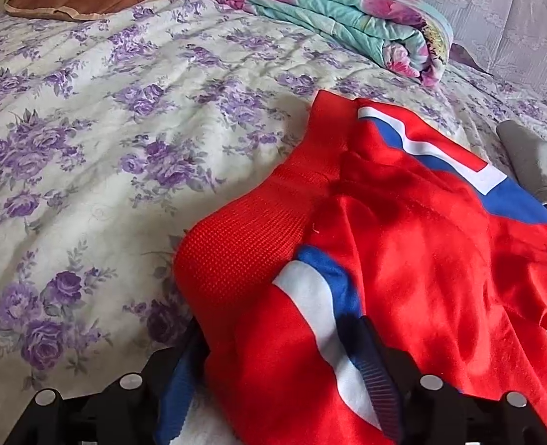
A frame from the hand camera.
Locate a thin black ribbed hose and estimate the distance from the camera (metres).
I'd need a view that shows the thin black ribbed hose, and this one doesn't.
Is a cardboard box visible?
No
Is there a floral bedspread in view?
Yes
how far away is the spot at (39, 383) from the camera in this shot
0.075m
